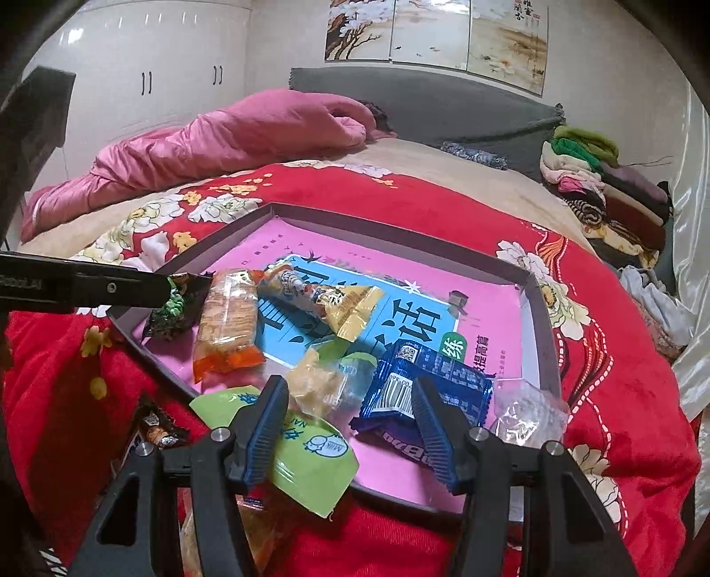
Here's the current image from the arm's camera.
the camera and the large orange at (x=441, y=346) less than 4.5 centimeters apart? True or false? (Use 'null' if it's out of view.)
null
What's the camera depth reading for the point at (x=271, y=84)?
around 181.0 centimeters
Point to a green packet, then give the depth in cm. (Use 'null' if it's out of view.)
(x=306, y=448), 9.6 centimeters
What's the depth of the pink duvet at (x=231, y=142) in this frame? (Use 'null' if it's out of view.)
around 57.2 centimeters
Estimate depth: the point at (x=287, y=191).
around 39.6 centimeters
